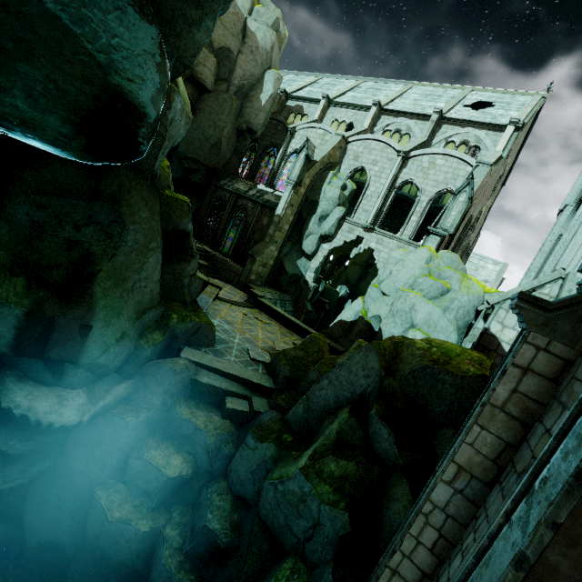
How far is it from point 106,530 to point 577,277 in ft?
44.2

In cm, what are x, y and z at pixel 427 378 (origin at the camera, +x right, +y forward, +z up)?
(330, 701, -211)

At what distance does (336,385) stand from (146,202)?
7.82 meters

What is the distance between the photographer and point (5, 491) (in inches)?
299

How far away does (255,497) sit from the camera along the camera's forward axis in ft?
24.0

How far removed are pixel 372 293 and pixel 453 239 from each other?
27.7 ft

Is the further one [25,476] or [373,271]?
[373,271]

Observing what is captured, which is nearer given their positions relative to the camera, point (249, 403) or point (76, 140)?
point (76, 140)

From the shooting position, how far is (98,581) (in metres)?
7.67

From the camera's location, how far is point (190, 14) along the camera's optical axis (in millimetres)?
6844

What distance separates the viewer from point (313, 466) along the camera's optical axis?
20.4 feet

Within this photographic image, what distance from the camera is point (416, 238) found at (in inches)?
1485

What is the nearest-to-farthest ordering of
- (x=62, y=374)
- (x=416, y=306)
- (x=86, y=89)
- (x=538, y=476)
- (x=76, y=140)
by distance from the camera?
(x=538, y=476)
(x=86, y=89)
(x=76, y=140)
(x=62, y=374)
(x=416, y=306)

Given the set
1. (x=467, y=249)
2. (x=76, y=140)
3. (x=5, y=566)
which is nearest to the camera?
(x=76, y=140)

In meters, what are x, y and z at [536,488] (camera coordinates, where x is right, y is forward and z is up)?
(1.45, 1.71, -1.17)

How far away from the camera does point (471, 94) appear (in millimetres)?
28156

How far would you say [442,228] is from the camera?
1742 centimetres

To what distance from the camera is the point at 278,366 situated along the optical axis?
11.2m

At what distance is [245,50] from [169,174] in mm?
20580

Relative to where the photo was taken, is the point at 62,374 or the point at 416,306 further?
the point at 416,306

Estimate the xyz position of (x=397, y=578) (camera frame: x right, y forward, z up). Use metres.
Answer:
(1.63, 4.44, -4.39)

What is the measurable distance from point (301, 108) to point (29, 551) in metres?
38.6

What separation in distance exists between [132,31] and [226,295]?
54.2ft
